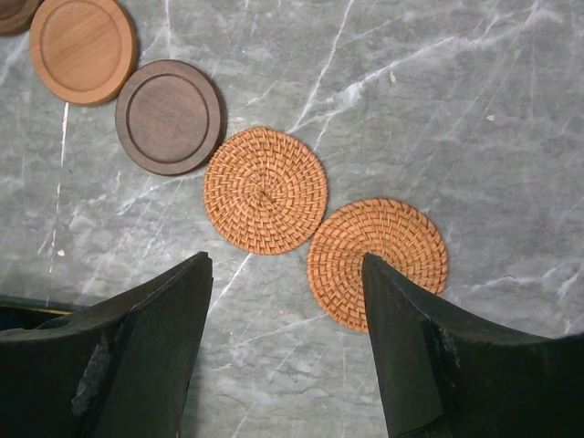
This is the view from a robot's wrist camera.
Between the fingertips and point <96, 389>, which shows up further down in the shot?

Point <96, 389>

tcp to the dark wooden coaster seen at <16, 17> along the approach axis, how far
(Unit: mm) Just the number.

224

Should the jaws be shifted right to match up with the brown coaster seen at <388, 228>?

Yep

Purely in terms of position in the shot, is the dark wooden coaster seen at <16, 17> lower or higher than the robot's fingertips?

Higher

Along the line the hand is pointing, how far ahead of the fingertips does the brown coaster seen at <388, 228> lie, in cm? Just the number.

9

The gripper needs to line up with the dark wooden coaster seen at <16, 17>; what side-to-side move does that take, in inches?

9 left

